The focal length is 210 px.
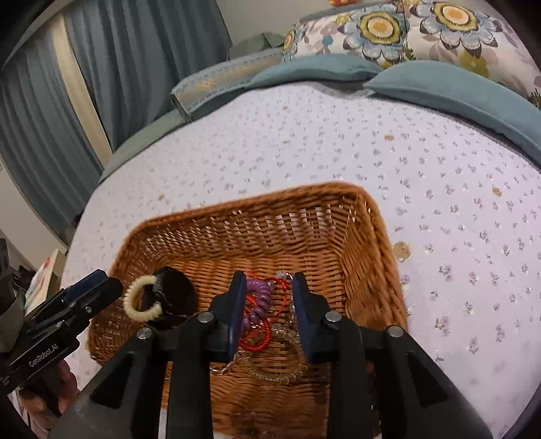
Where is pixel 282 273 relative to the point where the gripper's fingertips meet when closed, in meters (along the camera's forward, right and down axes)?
(0.050, 0.010, 0.006)

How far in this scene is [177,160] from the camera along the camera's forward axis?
52.7 centimetres

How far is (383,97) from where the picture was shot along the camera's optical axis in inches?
16.90

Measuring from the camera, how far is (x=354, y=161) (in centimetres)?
30.5

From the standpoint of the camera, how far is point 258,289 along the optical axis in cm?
15.6

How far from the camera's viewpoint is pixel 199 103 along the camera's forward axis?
2.819 ft

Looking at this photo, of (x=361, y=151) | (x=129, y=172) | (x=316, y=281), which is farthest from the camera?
(x=129, y=172)

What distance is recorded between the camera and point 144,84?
142.7 cm

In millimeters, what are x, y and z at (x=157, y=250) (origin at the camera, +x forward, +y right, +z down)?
(248, -149, 35)

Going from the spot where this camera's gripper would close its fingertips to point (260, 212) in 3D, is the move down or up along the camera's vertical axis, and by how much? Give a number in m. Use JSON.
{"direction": "up", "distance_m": 0.048}

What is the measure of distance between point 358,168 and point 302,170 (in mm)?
88

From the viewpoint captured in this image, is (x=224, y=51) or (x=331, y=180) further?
(x=224, y=51)

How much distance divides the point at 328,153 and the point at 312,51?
0.71 metres

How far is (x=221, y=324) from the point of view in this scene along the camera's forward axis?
0.07 metres

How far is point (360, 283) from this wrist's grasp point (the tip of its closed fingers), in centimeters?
6.5

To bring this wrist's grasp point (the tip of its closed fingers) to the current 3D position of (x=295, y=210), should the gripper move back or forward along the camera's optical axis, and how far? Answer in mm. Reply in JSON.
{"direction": "forward", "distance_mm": 58}

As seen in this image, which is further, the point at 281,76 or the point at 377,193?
the point at 281,76

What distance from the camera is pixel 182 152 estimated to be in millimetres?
560

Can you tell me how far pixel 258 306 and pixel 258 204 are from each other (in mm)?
92

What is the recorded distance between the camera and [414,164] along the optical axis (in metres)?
0.26

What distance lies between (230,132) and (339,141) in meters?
0.32

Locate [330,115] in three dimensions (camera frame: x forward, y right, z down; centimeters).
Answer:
(44.1, 15.0, -26.7)

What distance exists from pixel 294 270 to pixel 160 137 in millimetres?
1190

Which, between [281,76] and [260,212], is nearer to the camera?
[260,212]

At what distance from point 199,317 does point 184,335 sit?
12mm

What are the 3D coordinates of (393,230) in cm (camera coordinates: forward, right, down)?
(19.5, 13.3, 0.6)

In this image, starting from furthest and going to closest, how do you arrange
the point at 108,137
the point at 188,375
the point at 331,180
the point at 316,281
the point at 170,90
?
1. the point at 170,90
2. the point at 108,137
3. the point at 331,180
4. the point at 316,281
5. the point at 188,375
